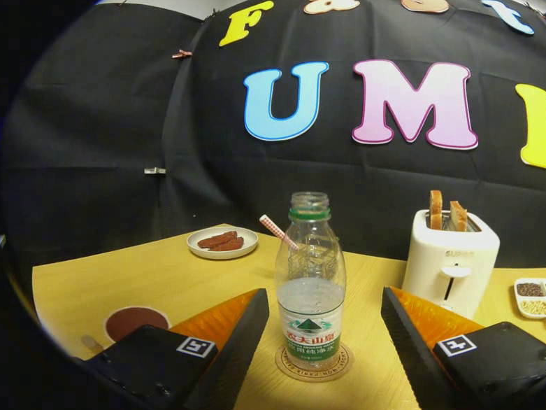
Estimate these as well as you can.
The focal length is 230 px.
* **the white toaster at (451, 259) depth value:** 18.2 cm
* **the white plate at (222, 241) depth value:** 61.3 cm
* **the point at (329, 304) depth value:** 14.4 cm
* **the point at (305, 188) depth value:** 65.3 cm
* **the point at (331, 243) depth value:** 14.9 cm
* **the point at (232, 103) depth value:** 78.1 cm
